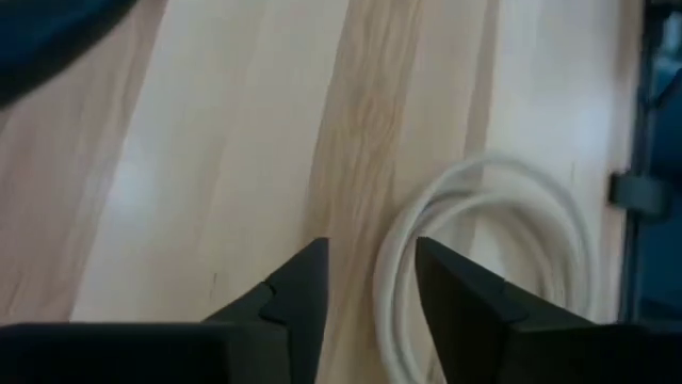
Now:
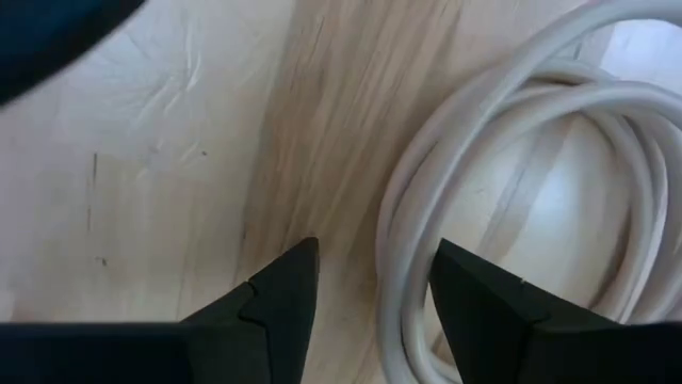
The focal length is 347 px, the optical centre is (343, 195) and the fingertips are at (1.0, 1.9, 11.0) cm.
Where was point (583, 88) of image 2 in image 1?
[471, 199]
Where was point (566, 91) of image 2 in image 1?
[464, 198]
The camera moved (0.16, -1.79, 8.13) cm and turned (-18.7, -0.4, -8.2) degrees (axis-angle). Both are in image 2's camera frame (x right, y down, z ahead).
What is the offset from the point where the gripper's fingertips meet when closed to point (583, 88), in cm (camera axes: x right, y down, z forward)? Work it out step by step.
Match in image 1: (471, 199)
Lens distortion: small
With the camera's turn undone = (471, 199) rotated by (18.7, 0.4, 8.2) degrees = (486, 102)
Shift in x = 486 - 583 = -97 px
Pixels from centre = 486 - 343 = 143 px
Depth = (focal length * move right - pixels from centre * move ahead) / shift = (347 * 0.16 - 143 * 8.13) / (-97) = (55.52 - 1162.59) / (-97) = -1107.07 / (-97) = 11.4 cm
Right of the camera = (x - centre x) * depth / focal length = (583 - 343) * 11.4 / 347 = 7.9 cm
Down from the camera = (y - centre y) * depth / focal length = (88 - 195) * 11.4 / 347 = -3.5 cm
Offset = (right, down, depth) - fingertips = (7.9, -3.5, 11.4) - (1.0, 1.9, 11.0) = (6.9, -5.4, 0.4) cm
Would closing now pinch that exact spot? no
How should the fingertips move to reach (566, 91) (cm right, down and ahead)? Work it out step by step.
Match in image 1: (464, 198)
Lens distortion: small
With the camera's turn undone = (464, 198) rotated by (18.7, 0.4, 8.2) degrees = (479, 100)
Shift in x = 479 - 566 = -87 px
Pixels from centre = 479 - 343 = 136 px
Depth = (focal length * move right - pixels from centre * move ahead) / shift = (347 * 0.16 - 136 * 8.13) / (-87) = (55.52 - 1105.68) / (-87) = -1050.16 / (-87) = 12.1 cm
Right of the camera = (x - centre x) * depth / focal length = (566 - 343) * 12.1 / 347 = 7.8 cm
Down from the camera = (y - centre y) * depth / focal length = (91 - 195) * 12.1 / 347 = -3.6 cm
Offset = (right, down, depth) - fingertips = (7.8, -3.6, 12.1) - (1.0, 1.9, 11.0) = (6.8, -5.5, 1.1) cm
Would closing now pinch that exact spot? no
